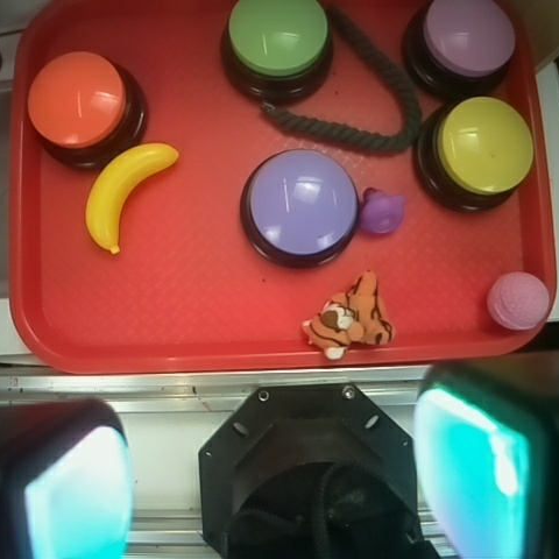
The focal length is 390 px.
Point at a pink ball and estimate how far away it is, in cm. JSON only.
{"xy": [518, 302], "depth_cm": 25.8}
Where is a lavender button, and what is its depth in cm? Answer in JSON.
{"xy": [302, 206], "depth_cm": 25.0}
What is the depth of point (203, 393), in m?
0.275
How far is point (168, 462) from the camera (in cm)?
27.3
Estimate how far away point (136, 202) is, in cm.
28.4
